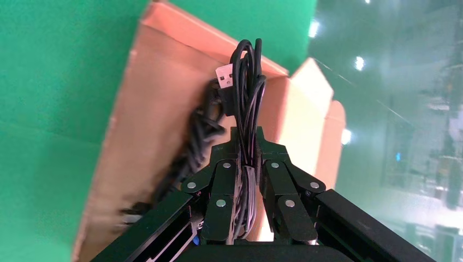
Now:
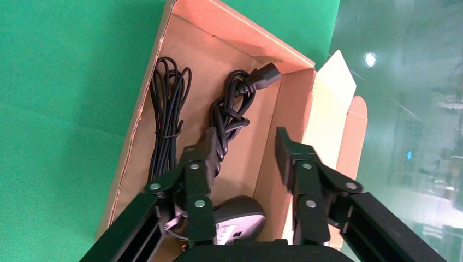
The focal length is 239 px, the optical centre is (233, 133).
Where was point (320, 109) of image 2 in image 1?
[296, 115]
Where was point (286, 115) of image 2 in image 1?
[262, 120]
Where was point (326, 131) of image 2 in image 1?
[303, 135]
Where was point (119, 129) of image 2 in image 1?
[95, 138]
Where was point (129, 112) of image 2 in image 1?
[106, 121]
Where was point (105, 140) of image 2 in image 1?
[82, 148]
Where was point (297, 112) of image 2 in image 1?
[272, 117]
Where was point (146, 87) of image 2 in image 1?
[121, 97]
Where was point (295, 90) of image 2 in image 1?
[270, 97]
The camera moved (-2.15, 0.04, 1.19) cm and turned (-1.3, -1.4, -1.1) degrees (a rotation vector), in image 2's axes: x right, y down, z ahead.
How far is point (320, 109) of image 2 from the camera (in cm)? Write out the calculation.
Match in image 1: (296, 115)
Lens distortion: small
Without the rotation = (296, 115) rotated by (1.3, 1.4, 1.1) degrees = (303, 111)
Disparity in x = 303 - 320 = -17 px
Pixels from centre = 303 - 233 = 70 px
Depth = (focal length · move right - pixels from centre · move ahead) / disparity = (239 · (-2.15) - 70 · 1.19) / (-17) = (-513.85 - 83.3) / (-17) = -597.15 / (-17) = 35.1 cm
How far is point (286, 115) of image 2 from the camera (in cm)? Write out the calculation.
Match in image 1: (262, 120)
Lens distortion: small
Without the rotation = (262, 120) rotated by (1.3, 1.4, 1.1) degrees = (268, 115)
Disparity in x = 268 - 286 = -18 px
Pixels from centre = 268 - 233 = 35 px
Depth = (focal length · move right - pixels from centre · move ahead) / disparity = (239 · (-2.15) - 35 · 1.19) / (-18) = (-513.85 - 41.65) / (-18) = -555.5 / (-18) = 30.9 cm
